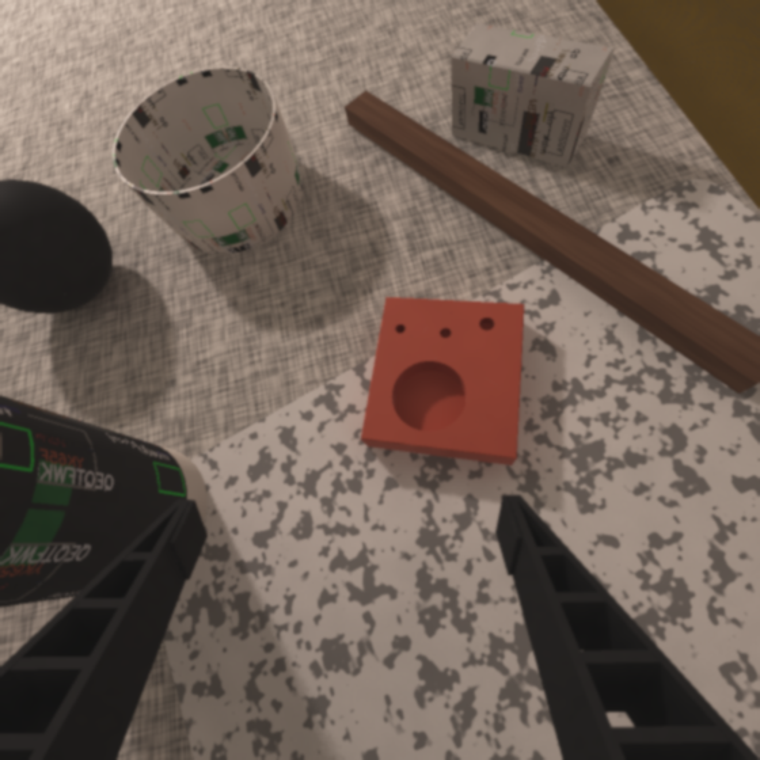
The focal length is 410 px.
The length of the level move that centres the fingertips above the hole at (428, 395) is 5.4 cm.
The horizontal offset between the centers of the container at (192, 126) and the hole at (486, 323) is 17.5 cm.
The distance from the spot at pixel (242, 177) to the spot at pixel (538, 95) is 14.6 cm.
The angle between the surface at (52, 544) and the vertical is 0 deg.
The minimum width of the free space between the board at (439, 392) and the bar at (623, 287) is 3.3 cm.
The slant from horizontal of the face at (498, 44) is 0 deg.
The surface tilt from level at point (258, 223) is 84 deg.
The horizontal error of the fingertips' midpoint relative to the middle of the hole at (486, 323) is 9.4 cm.
